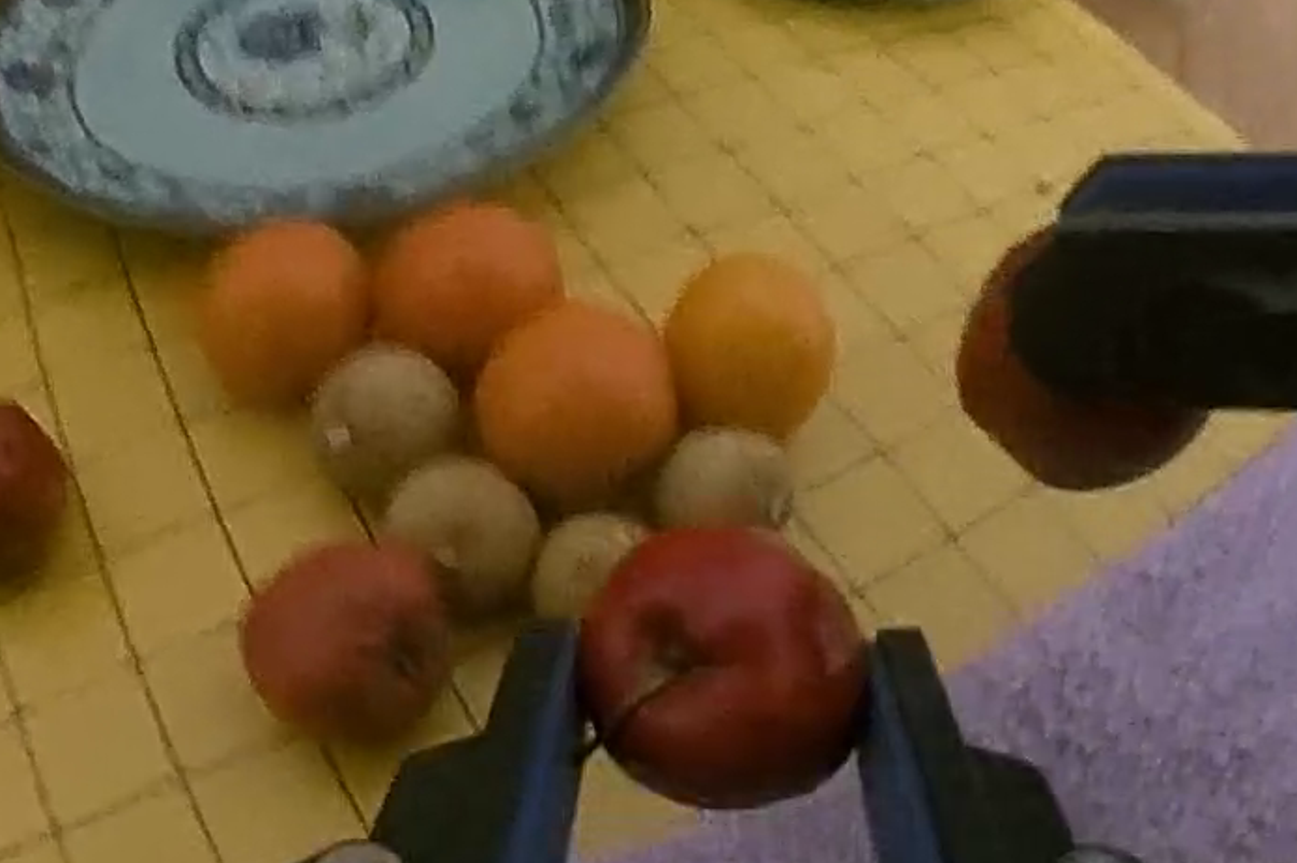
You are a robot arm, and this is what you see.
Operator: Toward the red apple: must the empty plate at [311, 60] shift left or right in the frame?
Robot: right
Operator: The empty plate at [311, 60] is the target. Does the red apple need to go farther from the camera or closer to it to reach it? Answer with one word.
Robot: farther
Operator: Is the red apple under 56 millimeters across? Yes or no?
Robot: yes
